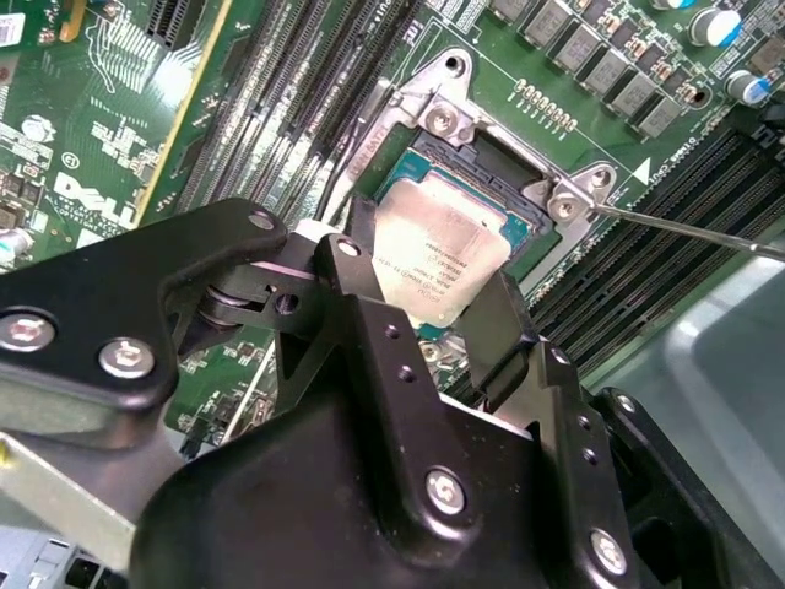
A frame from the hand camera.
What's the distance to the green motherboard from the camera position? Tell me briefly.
Measured from the camera, the green motherboard is 14.2 centimeters away.
